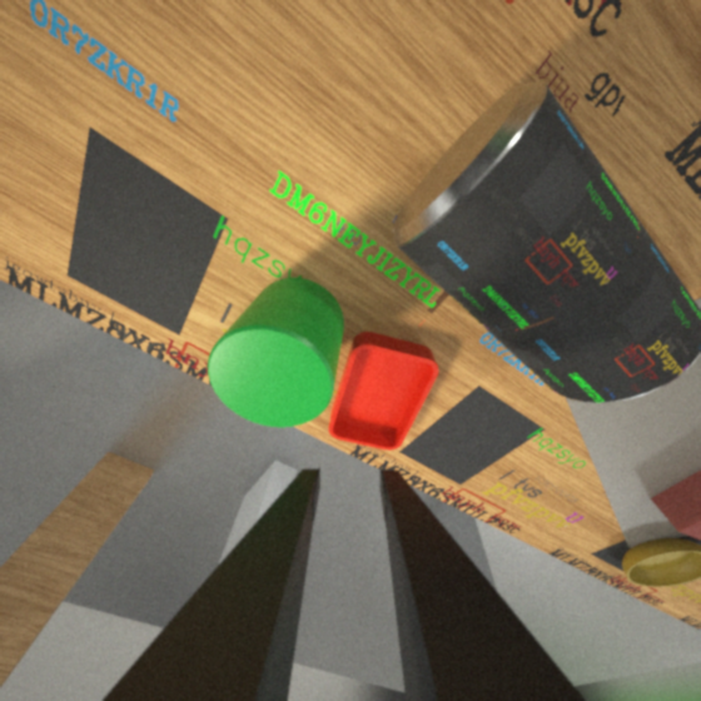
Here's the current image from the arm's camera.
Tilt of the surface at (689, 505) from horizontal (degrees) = 90
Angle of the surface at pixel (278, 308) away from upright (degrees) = 0
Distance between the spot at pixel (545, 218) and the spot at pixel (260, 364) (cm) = 11.3
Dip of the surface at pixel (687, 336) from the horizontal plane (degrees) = 31
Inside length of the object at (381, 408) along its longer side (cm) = 7.8
